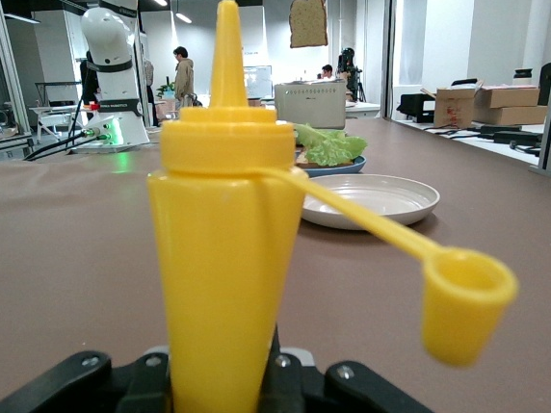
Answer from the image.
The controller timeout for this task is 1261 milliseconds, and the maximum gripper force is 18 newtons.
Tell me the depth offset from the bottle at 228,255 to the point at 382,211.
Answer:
38.6 cm
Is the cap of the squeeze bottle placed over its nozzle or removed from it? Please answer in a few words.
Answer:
Removed from the nozzle
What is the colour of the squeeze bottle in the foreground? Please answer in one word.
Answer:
Yellow
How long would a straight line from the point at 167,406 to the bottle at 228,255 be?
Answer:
4.1 cm
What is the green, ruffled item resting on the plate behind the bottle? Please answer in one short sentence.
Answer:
It is a leaf of lettuce.
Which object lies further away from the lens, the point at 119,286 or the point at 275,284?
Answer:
The point at 119,286
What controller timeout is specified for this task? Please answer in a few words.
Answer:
1261 milliseconds
